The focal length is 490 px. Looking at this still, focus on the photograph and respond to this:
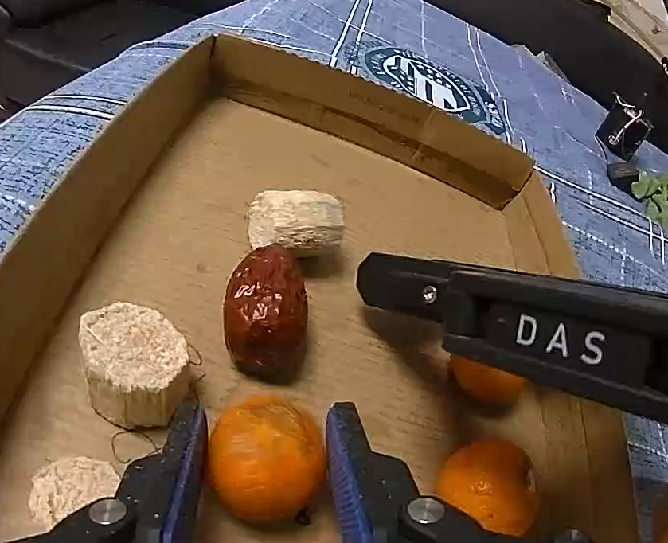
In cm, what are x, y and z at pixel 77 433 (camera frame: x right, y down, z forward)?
(-7.0, 4.5, 11.7)

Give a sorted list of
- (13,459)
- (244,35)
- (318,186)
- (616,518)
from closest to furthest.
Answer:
(13,459) < (616,518) < (318,186) < (244,35)

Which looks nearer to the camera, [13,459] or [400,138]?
[13,459]

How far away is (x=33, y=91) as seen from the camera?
3.103ft

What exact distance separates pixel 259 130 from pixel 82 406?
172 mm

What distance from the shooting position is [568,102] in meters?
0.585

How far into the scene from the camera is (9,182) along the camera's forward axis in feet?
0.516

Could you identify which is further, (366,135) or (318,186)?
(366,135)

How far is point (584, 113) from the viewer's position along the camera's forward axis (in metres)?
0.584

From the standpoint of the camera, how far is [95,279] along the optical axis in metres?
0.153

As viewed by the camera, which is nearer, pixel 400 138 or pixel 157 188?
pixel 157 188

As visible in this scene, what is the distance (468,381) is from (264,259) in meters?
0.085

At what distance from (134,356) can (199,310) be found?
44 mm

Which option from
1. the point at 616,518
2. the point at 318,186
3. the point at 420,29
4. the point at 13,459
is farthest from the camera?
the point at 420,29

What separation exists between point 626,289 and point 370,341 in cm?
11.0

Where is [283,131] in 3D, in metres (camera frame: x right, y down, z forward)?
(-0.026, -0.075, 0.256)

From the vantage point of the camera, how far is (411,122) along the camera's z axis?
26.5 centimetres

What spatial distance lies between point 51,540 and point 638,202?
54.8 cm

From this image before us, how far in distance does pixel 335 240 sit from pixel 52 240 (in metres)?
0.100

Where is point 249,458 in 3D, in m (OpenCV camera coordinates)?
(-0.019, 0.043, 0.105)

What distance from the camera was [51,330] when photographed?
13.3 cm

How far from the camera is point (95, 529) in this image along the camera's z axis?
0.065 m

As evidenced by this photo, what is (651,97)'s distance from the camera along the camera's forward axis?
3.827 feet
